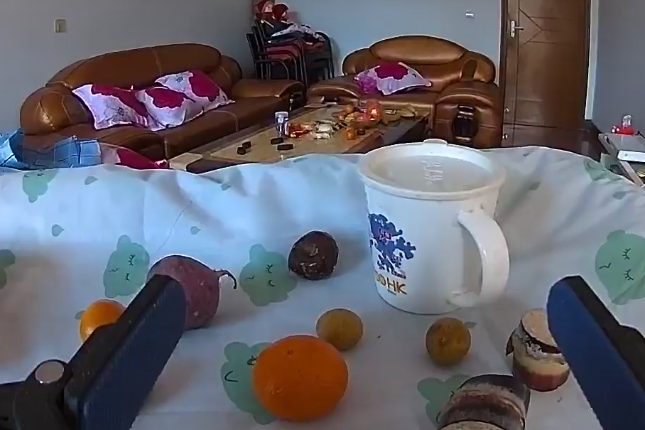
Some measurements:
The dark purple fruit @ (x=315, y=251): how wide? 37 millimeters
What distance separates the dark purple fruit @ (x=315, y=251) from the white mug @ (x=437, y=245)? 104 millimeters
